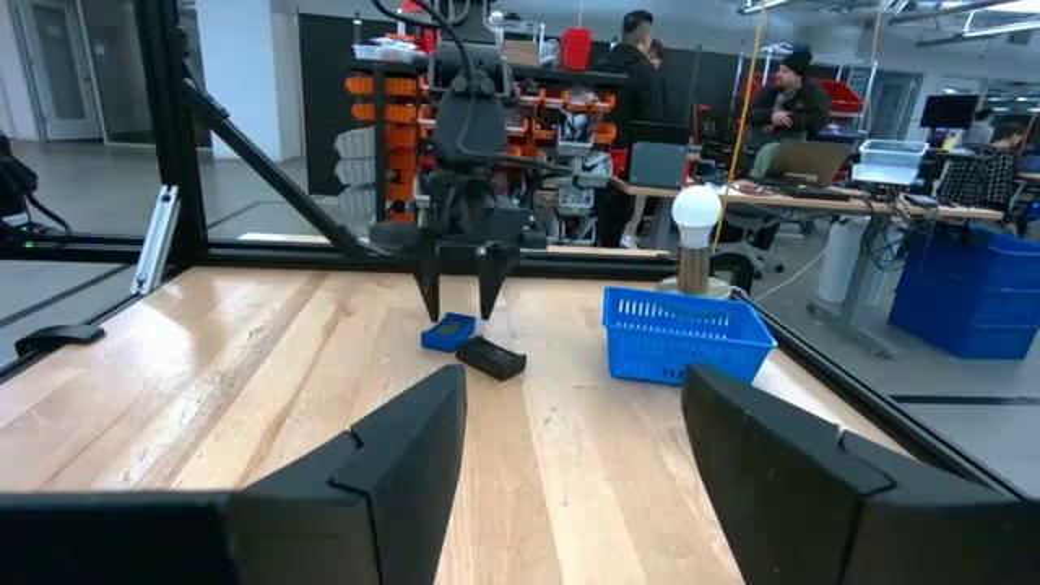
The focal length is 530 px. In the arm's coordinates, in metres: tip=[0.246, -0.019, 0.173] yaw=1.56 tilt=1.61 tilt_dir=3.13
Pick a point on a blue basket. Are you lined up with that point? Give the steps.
Blue basket: pixel (727, 343)
Spot straight below the gripper: below the picture
Gap right in the picture ≈ 0.178 m
Gap up in the picture ≈ 0.328 m
Picture right, in the arm's axes = (cos(yaw), sin(yaw)) = (cos(1.56), sin(1.56)) = (0.011, 1.000)
Picture up, in the arm's axes = (-sin(yaw), cos(yaw)) = (-1.000, 0.011)
Move = gap right × picture right + gap up × picture up = 0.178 × (0.011, 1.000) + 0.328 × (-1.000, 0.011) = (-0.326, 0.182) m
Target = tip + move = (0.246, -0.019) + (-0.326, 0.182) = (-0.080, 0.163) m
Distance to move = √((-0.326)² + 0.182²) = 0.373 m
Lined up (within 0.02 m)? 0.373 ≥ 0.02, so no
